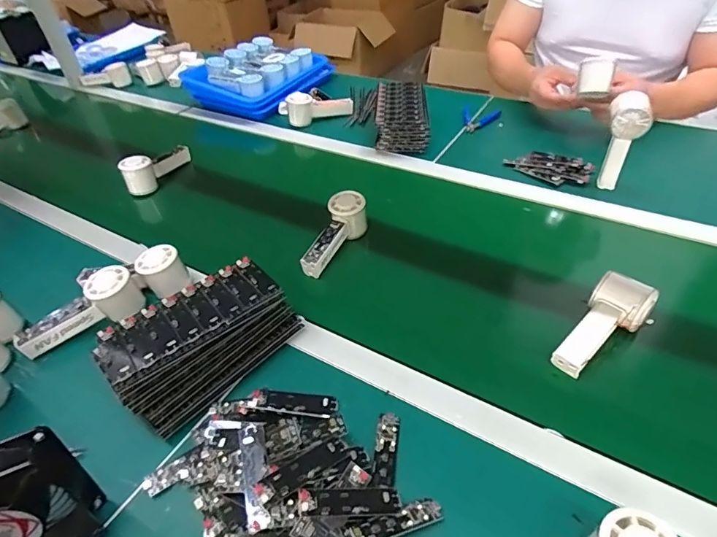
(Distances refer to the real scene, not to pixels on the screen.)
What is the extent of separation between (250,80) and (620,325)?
0.96 metres

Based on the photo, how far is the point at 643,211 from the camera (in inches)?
28.26

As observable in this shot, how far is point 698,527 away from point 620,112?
0.57m

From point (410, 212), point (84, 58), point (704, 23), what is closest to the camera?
point (704, 23)

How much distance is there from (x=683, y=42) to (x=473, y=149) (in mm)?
522

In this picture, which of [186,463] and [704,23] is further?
[704,23]

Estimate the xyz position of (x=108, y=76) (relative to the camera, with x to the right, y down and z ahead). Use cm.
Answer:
(-78.1, -59.9, 137.9)

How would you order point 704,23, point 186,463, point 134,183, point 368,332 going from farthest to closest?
point 704,23
point 134,183
point 368,332
point 186,463

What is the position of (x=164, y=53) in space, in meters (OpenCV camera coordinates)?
(-0.616, -0.683, 1.403)

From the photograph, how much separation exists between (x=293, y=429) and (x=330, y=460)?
0.146 ft

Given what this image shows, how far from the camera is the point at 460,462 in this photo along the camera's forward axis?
1.444 ft

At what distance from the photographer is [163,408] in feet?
1.53

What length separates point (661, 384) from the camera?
0.87m

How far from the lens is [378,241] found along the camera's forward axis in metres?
1.34

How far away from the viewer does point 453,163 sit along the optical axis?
96.8 cm

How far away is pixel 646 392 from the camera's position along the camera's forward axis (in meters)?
0.88

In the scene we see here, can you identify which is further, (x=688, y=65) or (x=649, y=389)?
(x=688, y=65)

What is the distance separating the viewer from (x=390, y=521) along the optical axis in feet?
1.26

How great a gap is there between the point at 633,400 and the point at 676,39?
0.79 metres

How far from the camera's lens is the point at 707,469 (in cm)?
77.5

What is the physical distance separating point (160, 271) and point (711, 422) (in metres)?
0.97

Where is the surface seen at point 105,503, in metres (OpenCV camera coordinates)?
(-0.244, 0.227, 0.426)
